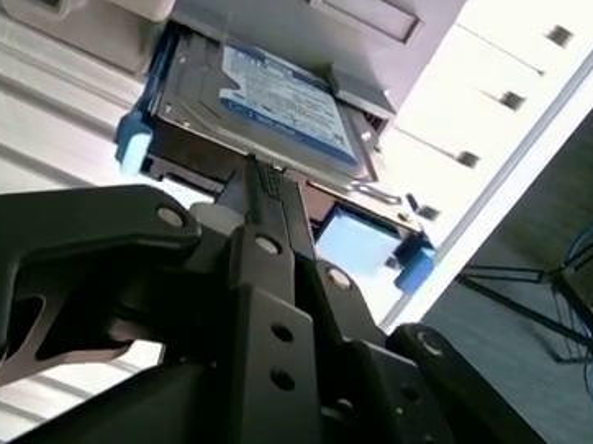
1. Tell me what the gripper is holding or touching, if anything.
Apparently the edge of the hard drive
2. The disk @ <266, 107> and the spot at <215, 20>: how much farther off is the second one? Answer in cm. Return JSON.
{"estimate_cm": 6.8}
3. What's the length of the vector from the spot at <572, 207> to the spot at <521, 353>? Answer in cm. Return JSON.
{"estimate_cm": 36.6}
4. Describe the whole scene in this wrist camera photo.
A black gripper reaches from the bottom of the view toward a hard drive with a blue and white label, which sits in a mount with blue tabs. Around it are brightly lit white and grey surfaces, some with ridges or slots. On the right there is a dark floor with the thin black legs of some kind of stand.
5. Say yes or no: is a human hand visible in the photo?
No, there is no human hand in view.
